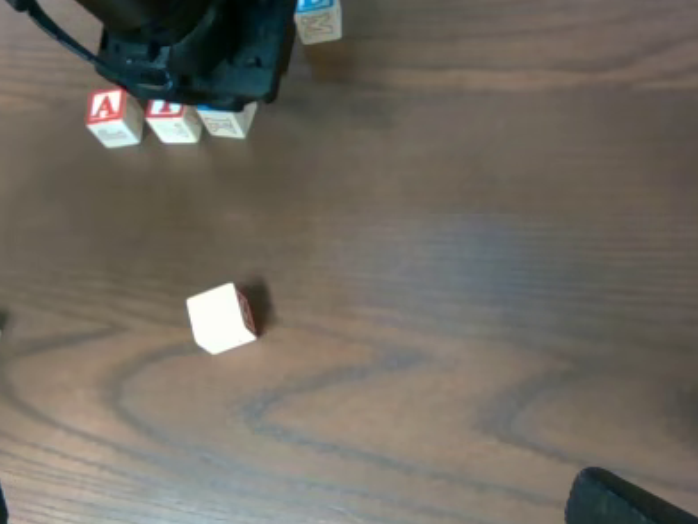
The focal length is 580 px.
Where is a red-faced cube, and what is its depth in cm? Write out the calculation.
Pixel: (173, 120)
Edge pixels: (148, 122), (200, 122)
Span in pixels = 200 - 148 = 52 px
Physical span ≈ 3.6 cm
Distance from the camera = focal length × physical span / span in pixels = 580 × 3.6 / 52 = 40.2 cm
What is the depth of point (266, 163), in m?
0.403
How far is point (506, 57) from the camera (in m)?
0.380
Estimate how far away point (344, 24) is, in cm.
42.6
